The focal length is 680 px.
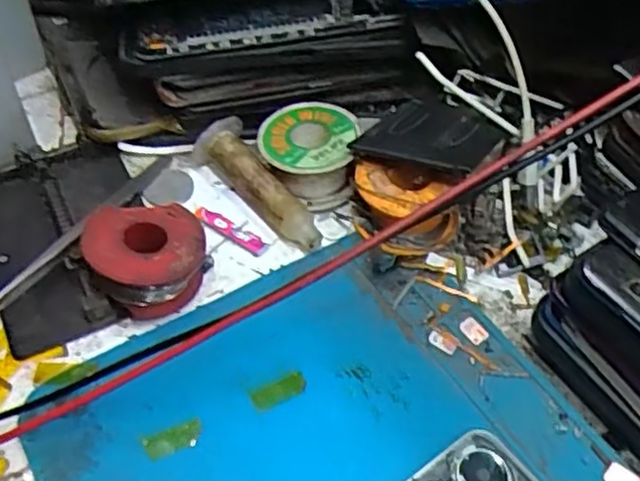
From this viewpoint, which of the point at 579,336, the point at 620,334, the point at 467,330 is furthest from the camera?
the point at 467,330

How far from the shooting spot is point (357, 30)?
37.5cm

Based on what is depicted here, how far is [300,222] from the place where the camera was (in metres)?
0.342

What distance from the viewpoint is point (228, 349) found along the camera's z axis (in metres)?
0.303

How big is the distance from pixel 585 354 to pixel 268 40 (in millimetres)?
225

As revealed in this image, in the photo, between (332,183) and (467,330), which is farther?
(332,183)

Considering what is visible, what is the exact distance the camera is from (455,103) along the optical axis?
1.329 feet

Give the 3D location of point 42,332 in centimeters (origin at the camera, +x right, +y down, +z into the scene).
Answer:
(-12.5, 4.1, 30.6)

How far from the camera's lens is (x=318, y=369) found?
0.299m

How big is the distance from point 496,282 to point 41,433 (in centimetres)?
21.6

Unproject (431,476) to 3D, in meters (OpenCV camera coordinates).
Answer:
(0.043, 0.090, 0.260)

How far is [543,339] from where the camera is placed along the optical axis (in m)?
0.292

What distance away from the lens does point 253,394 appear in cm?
29.1

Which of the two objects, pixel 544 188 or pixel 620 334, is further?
pixel 544 188

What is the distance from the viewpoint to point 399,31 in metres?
0.374

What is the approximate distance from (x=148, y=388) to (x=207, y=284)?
0.201 ft

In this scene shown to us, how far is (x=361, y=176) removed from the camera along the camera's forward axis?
34.1cm

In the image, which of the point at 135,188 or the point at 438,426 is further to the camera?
the point at 135,188

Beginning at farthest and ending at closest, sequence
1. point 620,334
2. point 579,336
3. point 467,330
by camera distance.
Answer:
point 467,330 → point 579,336 → point 620,334

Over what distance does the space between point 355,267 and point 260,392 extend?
0.259 ft

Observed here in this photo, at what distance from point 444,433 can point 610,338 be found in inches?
2.95

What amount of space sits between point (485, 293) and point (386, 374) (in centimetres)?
7.0

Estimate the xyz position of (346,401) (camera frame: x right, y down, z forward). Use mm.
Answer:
(11, 69, 289)
